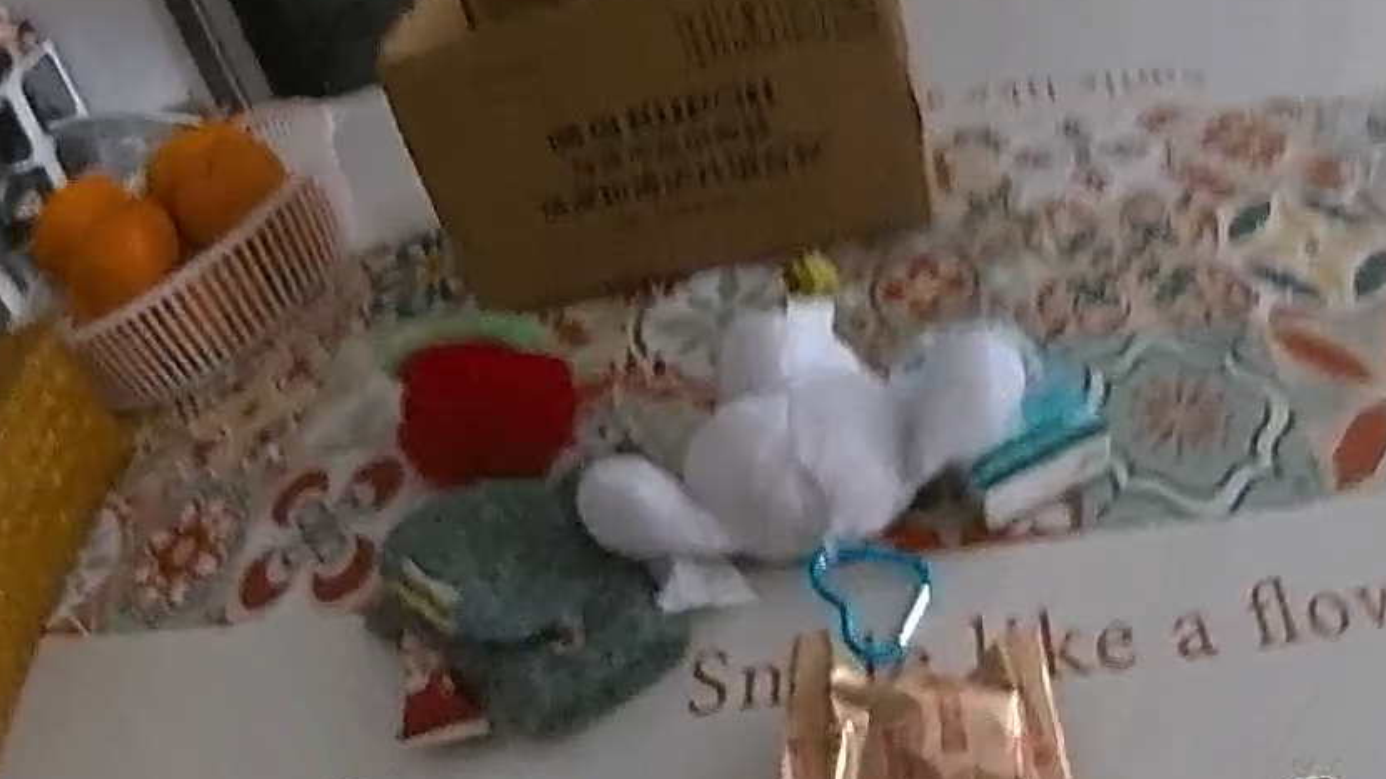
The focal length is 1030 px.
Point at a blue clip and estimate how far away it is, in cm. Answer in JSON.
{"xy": [881, 556], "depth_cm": 35.8}
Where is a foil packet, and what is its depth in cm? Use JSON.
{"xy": [909, 751], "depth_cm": 27.7}
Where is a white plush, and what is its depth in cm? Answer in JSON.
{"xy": [816, 451], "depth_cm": 33.3}
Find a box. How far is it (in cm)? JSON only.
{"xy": [667, 89], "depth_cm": 41.5}
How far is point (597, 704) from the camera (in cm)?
33.1
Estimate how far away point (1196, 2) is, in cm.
62.7
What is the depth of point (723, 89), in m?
0.418
